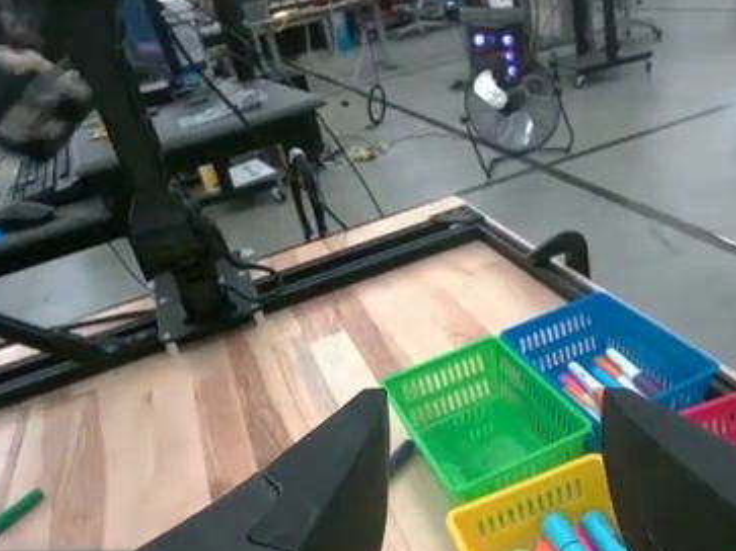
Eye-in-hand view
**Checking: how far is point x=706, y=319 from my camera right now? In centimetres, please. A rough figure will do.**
approx. 199 cm

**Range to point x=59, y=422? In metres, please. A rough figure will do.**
approx. 0.72 m

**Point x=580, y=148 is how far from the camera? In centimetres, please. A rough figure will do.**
approx. 350 cm

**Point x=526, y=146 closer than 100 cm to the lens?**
nope

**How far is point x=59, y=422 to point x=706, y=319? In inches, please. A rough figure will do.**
approx. 74 in

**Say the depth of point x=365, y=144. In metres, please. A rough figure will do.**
approx. 4.28 m

